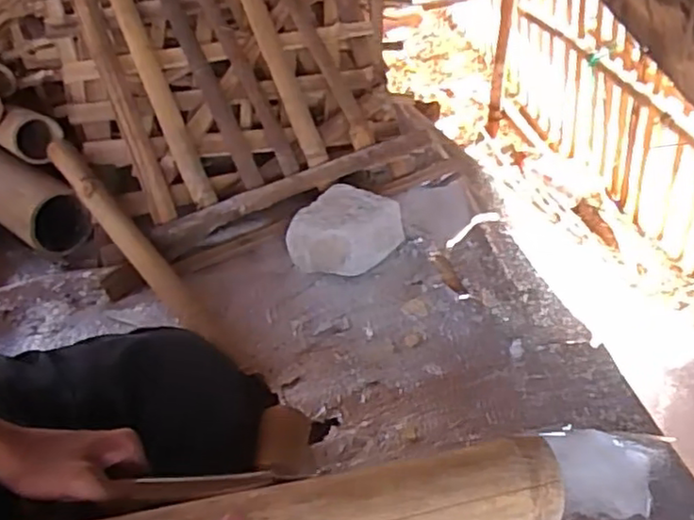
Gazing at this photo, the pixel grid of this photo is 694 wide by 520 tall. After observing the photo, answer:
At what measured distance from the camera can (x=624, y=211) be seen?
1.870 metres

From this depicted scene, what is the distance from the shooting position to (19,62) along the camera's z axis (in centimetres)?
122.5

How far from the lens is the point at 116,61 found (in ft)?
3.582

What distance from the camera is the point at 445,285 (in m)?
0.895

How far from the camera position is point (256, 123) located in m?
1.077

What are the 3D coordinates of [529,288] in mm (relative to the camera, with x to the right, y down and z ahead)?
(250, 39, 887)

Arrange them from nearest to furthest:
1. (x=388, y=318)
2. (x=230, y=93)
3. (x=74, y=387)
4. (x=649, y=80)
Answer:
(x=74, y=387) → (x=388, y=318) → (x=230, y=93) → (x=649, y=80)

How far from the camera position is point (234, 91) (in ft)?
3.559

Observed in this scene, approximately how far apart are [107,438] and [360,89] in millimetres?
722

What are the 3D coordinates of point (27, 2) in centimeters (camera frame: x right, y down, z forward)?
(-52.9, -42.9, 112.4)

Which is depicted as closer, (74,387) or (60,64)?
(74,387)

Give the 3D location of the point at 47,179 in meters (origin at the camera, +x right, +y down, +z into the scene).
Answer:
(-0.442, -0.119, 1.000)

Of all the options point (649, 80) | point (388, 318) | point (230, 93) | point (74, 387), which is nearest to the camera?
point (74, 387)

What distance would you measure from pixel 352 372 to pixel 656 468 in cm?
35.2

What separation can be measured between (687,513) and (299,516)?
386 mm

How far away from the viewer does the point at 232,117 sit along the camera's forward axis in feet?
3.494

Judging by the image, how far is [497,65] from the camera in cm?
223.7

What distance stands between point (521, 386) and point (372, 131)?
0.509 meters

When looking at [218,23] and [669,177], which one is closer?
[218,23]

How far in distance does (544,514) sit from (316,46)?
844 mm

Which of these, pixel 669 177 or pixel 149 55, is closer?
pixel 149 55

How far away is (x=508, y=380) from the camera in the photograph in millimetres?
769

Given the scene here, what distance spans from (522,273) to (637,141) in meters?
1.032
